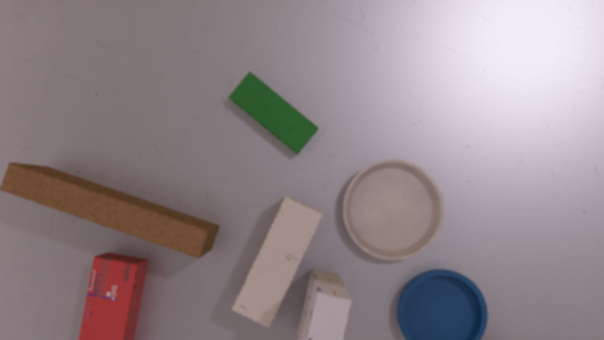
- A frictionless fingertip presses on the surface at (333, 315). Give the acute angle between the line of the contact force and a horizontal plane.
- 90°
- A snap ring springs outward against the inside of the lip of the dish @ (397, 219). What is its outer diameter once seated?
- 6.7 centimetres
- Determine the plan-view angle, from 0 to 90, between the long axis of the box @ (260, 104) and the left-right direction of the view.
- 39°
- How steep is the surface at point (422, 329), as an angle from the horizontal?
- 0°
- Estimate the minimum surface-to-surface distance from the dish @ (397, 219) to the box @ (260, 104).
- 4.1 centimetres
